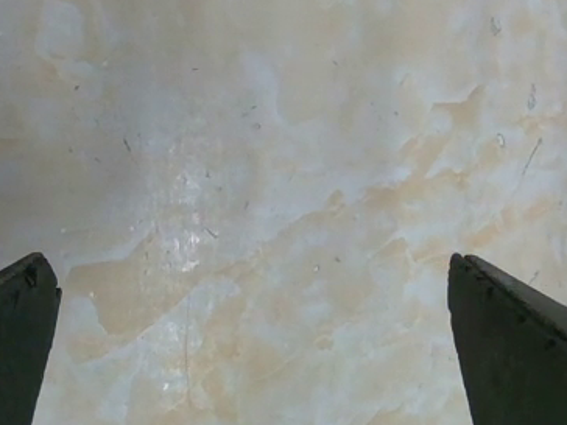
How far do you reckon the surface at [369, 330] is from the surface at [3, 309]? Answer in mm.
171 millimetres
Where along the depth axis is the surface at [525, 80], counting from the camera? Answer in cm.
28.8 centimetres
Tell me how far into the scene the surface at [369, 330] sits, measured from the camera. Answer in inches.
10.4 inches
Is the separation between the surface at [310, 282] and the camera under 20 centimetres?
no
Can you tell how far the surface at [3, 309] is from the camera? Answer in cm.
11.5 centimetres
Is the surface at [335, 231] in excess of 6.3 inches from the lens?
yes
